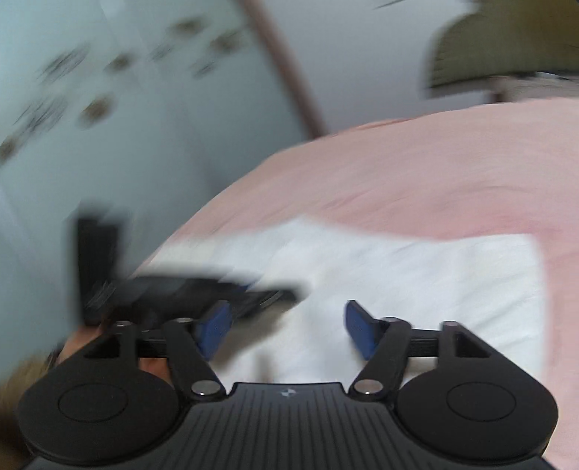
- Which sits closer to the camera, pixel (380, 94) or pixel (82, 142), in this frame?
- pixel (82, 142)
- Could you estimate how far pixel (383, 210) is from the camera in inches?
- 14.2 inches
- How far into the scene is pixel (73, 185), counting from the camera in inches?
- 30.2 inches
- How far is pixel (341, 105) from where the picture was taken in inches?
- 67.5 inches
- Find the depth of pixel (433, 84). (in inches)
- 49.2 inches
- Give me the direct distance from pixel (451, 246) to pixel (341, 105). (in inches)
- 68.7 inches
- Along the viewing direction, how far away is pixel (451, 246) in inches?
- 8.7 inches
